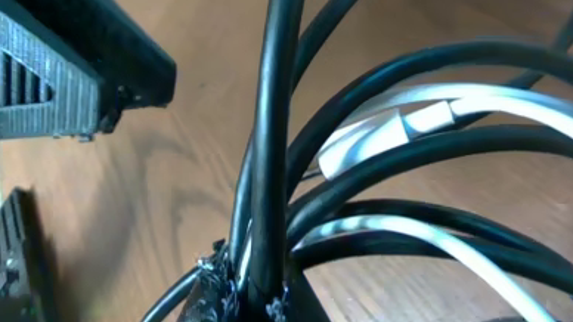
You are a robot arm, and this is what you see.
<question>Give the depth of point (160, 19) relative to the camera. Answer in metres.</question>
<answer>0.526 metres</answer>
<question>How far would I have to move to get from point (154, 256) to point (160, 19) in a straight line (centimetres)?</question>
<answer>27.8 centimetres</answer>
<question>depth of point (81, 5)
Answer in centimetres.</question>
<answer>14.4 centimetres</answer>
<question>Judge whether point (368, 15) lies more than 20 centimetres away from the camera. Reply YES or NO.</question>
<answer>YES</answer>
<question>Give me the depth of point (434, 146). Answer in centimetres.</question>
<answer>10.5 centimetres</answer>
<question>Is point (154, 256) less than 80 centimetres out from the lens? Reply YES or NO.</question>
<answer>YES</answer>
